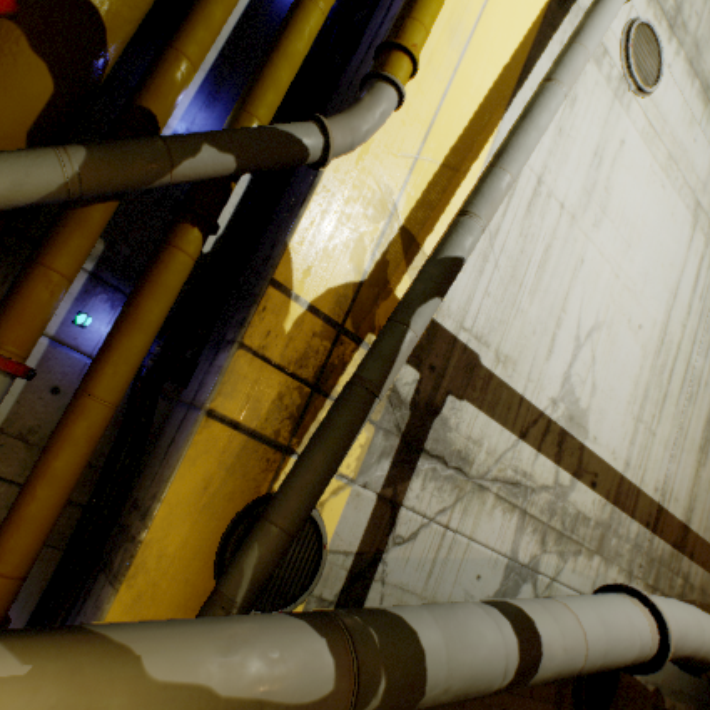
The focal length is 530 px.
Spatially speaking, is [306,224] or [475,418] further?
[475,418]

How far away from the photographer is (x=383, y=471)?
13.6 ft

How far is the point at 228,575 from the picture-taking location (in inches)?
118

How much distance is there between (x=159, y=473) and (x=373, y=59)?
10.2 feet

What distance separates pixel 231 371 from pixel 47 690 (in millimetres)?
1918

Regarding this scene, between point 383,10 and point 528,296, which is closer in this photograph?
point 383,10

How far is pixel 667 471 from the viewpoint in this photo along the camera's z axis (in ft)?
23.3

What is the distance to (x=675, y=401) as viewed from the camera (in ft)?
23.5

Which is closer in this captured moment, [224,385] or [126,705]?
[126,705]

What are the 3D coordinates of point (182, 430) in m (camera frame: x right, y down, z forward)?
(-1.09, 0.47, 3.27)

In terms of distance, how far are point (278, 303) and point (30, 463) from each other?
1.78m

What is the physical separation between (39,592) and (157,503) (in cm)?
92

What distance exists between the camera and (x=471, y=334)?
471cm

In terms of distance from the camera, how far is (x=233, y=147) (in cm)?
282

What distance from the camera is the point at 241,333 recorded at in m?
3.34

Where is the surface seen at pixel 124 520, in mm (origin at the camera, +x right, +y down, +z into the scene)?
(-1459, 1035, 3255)

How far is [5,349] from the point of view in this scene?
8.40ft

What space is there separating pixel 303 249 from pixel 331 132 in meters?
0.78

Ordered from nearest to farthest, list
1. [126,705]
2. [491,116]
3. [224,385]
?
[126,705] < [224,385] < [491,116]

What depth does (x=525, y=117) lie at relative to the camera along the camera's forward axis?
428cm

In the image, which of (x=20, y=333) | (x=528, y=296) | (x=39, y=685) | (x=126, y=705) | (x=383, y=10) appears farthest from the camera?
(x=528, y=296)

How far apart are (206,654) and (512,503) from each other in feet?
12.1

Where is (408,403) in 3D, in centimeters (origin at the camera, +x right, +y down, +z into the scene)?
(40, 38, 427)
